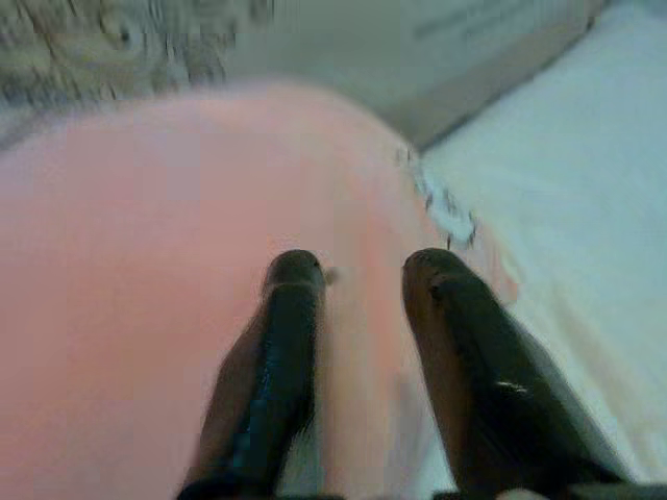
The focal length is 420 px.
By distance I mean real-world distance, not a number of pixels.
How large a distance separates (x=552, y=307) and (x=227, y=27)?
0.323 meters

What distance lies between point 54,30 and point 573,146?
1.689 ft

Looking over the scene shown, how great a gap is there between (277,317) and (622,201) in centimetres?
45.4

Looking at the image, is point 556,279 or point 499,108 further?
point 499,108

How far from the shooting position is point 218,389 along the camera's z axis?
6.6 cm

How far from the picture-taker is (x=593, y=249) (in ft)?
1.191

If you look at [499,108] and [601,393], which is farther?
[499,108]

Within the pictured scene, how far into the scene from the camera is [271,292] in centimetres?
8.0

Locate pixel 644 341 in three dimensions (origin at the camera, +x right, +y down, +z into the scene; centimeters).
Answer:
(21.3, 6.5, 28.9)

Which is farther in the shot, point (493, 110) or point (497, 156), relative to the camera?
point (493, 110)

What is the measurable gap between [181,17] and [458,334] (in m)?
0.321

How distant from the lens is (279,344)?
0.065m

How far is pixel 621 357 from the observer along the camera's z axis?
28.1 cm

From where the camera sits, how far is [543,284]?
13.12 inches

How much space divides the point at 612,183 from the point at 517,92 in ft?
0.782

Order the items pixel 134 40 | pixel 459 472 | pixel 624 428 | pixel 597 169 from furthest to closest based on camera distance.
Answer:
pixel 597 169 > pixel 134 40 > pixel 624 428 > pixel 459 472

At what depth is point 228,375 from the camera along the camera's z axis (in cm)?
6.4

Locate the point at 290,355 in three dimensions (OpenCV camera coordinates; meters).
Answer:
(-0.006, 0.016, 0.064)

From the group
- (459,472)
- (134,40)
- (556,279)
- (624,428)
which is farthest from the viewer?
(556,279)

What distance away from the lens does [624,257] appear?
0.353 metres

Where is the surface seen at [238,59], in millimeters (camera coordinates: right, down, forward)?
(-74, -145, 329)

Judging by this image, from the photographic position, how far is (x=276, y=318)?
0.230 feet

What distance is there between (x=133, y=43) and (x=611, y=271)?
0.398 m
